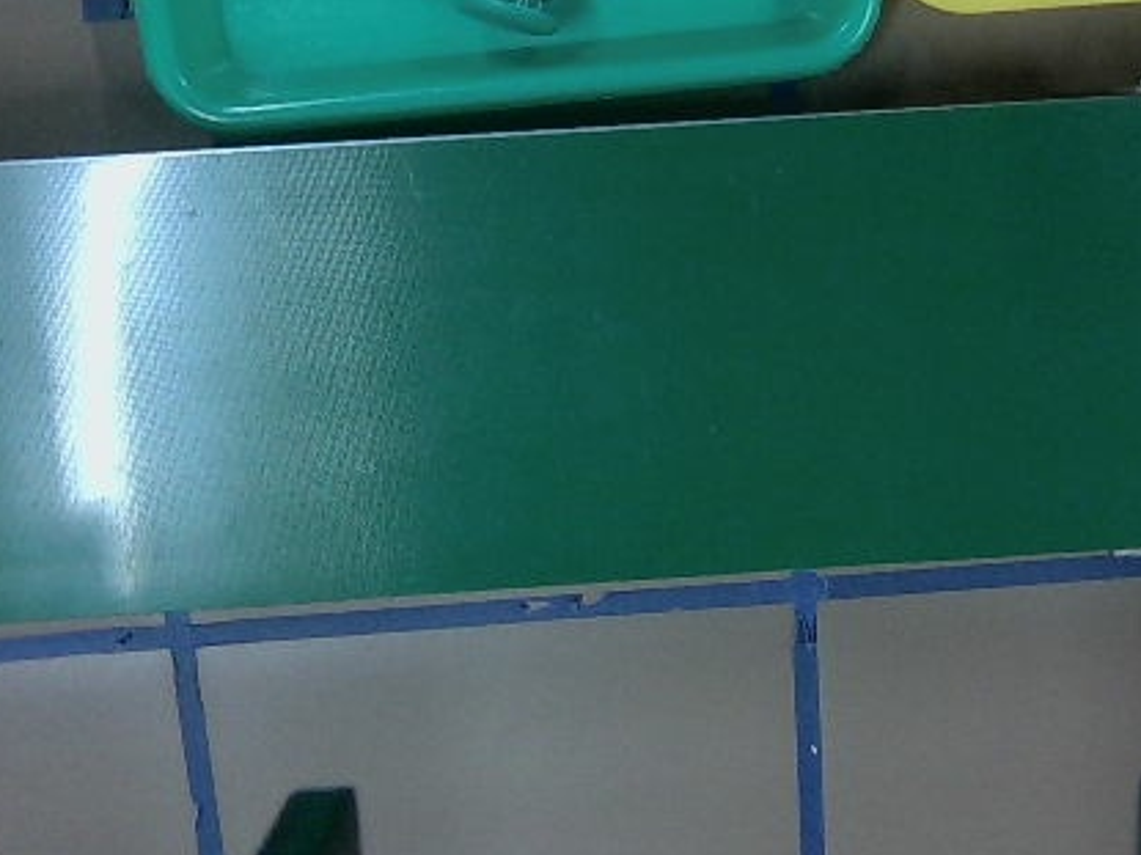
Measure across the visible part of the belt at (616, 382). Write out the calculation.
Real span ≈ 14.5 cm
Opposite edges: (600, 131), (629, 578)
Apparent span = √((629 − 600)² + (578 − 131)²) = 448 px
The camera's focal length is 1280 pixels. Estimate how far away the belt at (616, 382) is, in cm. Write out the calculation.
Depth = focal length × real span ÷ apparent span = 1280 × 14.5 ÷ 448 = 41.4 cm
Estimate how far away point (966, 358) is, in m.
0.410
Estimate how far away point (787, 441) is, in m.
0.414
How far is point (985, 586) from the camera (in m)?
0.499
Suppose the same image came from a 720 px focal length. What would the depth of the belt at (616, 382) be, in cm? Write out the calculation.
Depth = focal length × real span ÷ apparent span = 720 × 14.5 ÷ 448 = 23.3 cm
